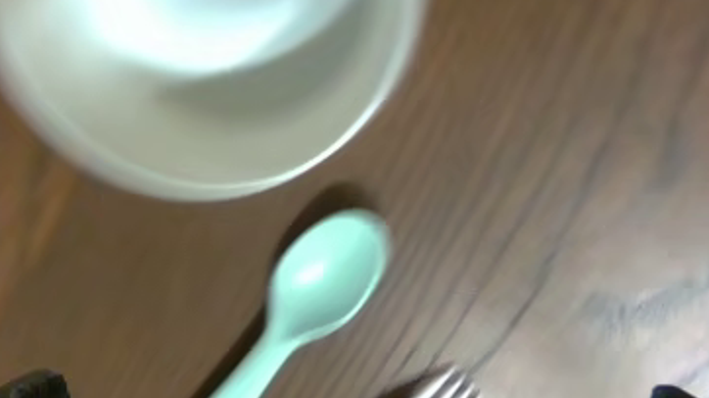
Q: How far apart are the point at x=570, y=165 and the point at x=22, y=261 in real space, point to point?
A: 20.6 cm
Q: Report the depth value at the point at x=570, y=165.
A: 21.5 cm
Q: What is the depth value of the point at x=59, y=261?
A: 24.1 cm
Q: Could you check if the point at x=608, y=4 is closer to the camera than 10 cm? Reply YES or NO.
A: NO
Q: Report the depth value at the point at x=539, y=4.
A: 20.2 cm
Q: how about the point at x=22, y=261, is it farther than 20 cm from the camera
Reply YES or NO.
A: YES
